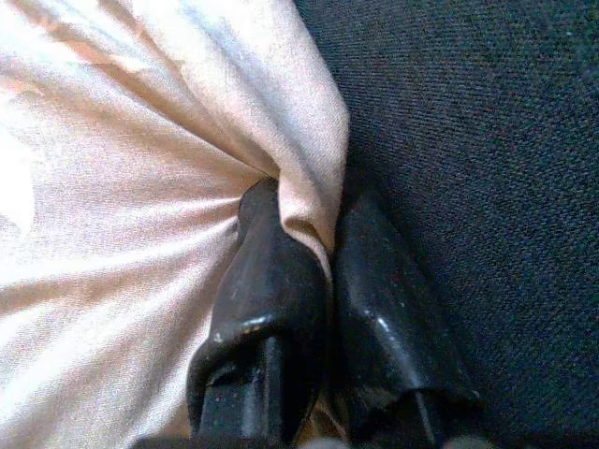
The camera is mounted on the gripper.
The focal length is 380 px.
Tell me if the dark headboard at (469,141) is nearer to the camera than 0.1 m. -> yes
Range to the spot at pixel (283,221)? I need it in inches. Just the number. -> 2.4
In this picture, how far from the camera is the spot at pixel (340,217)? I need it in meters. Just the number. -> 0.069
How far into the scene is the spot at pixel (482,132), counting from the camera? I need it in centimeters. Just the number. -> 7.5
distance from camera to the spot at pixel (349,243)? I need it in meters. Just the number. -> 0.063
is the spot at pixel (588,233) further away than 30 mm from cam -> yes
